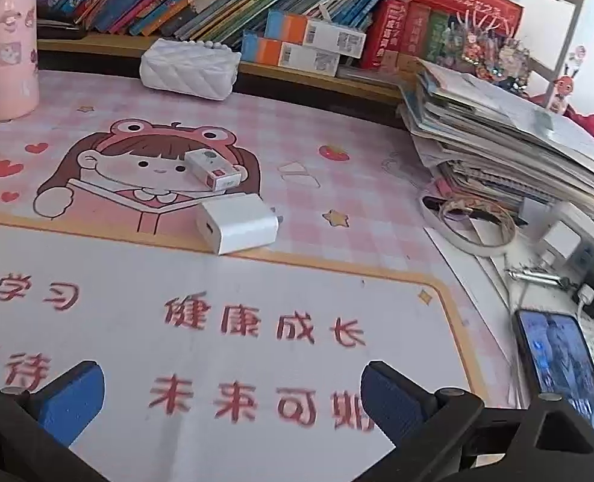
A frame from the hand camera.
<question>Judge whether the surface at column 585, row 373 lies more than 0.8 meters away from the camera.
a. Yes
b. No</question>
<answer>b</answer>
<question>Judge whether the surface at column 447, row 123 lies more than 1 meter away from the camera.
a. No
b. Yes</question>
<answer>a</answer>
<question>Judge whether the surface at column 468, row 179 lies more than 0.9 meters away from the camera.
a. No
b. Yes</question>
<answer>a</answer>
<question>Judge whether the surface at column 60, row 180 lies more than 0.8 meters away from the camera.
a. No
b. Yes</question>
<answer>a</answer>
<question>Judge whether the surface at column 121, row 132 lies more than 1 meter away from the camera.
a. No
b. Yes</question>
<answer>a</answer>
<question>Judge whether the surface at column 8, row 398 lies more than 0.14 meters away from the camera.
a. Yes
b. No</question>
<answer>b</answer>
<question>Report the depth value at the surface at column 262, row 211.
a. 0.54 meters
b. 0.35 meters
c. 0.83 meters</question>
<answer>b</answer>
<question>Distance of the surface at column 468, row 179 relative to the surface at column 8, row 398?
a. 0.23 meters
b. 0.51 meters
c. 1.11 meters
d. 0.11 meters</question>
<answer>b</answer>
